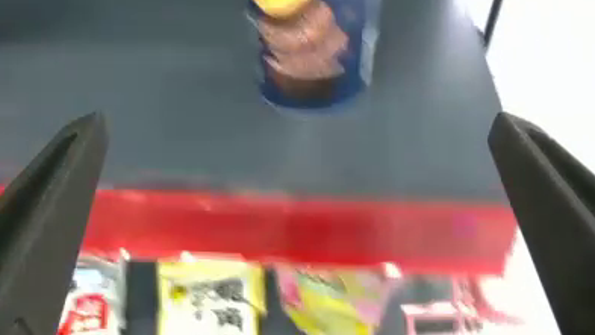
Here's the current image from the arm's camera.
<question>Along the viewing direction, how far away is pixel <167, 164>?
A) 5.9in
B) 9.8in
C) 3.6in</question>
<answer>B</answer>
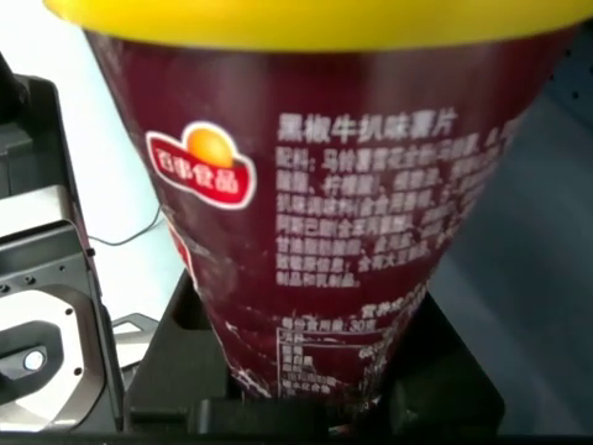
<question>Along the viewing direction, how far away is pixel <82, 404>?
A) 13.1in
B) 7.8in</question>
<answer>A</answer>
